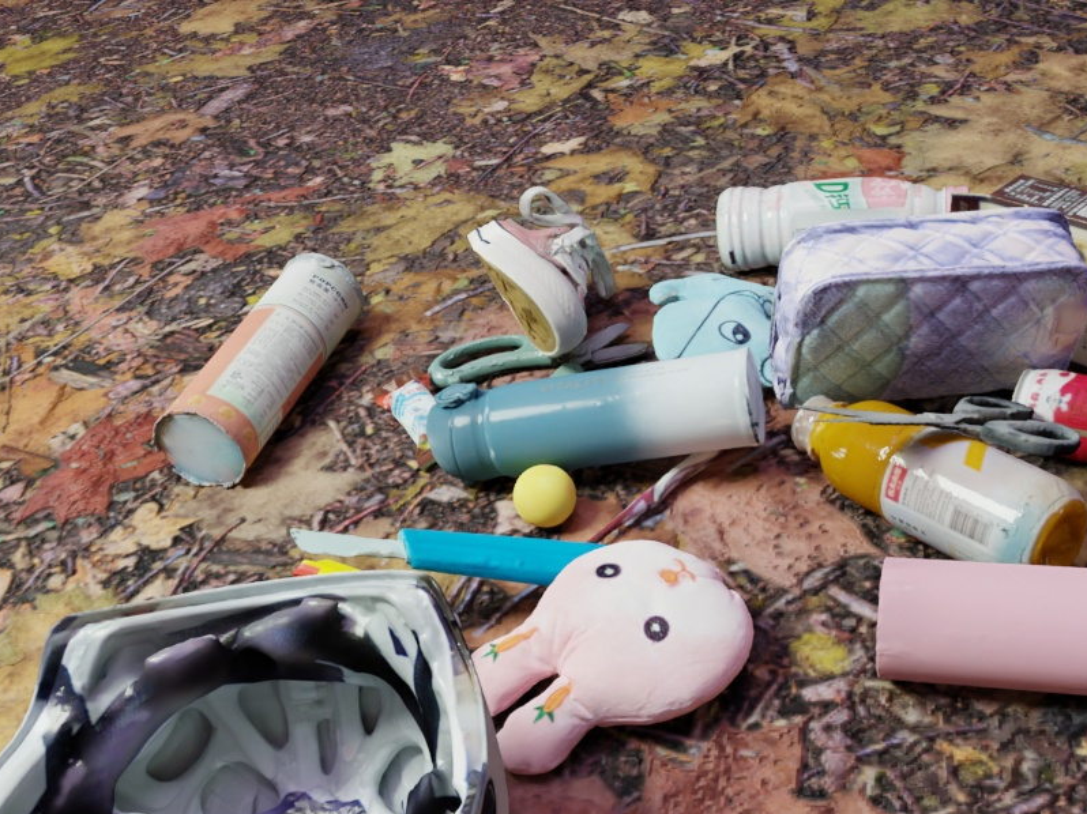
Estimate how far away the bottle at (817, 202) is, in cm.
99.6
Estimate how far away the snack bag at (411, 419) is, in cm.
90.5
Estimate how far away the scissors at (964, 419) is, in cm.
70.9
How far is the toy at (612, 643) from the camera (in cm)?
68.1
